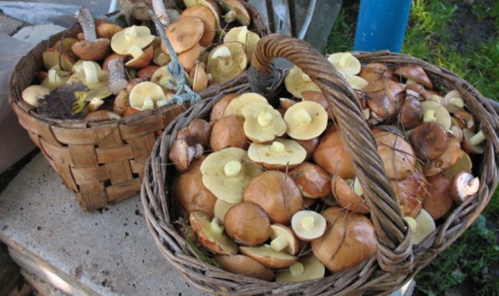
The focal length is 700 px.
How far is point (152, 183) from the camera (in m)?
0.913
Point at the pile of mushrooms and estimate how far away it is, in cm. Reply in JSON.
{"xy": [312, 172], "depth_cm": 88.5}
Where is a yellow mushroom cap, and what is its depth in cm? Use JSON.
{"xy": [228, 173], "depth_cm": 88.9}
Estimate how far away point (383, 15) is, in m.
1.382
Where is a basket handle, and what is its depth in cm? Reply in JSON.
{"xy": [352, 140], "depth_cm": 75.6}
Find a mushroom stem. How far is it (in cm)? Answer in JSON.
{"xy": [116, 76], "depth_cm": 108.6}
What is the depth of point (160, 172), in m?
0.909
